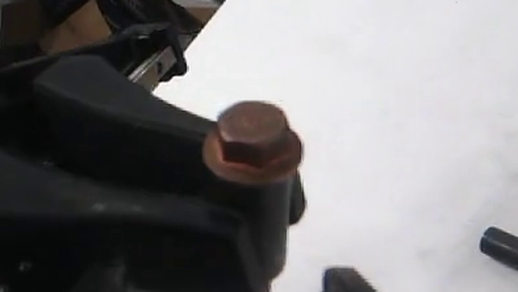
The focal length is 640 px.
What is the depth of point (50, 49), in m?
1.962
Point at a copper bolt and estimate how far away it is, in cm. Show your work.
Location: (254, 149)
Edge pixels: (205, 142), (300, 142)
Size in pixels = 300 - 205 = 95 px
Actual size ~ 2.0 cm
Depth = focal length * actual size / size in pixels = 640 * 2.0 / 95 = 13.5 cm
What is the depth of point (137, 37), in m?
0.220
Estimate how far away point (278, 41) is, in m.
0.626
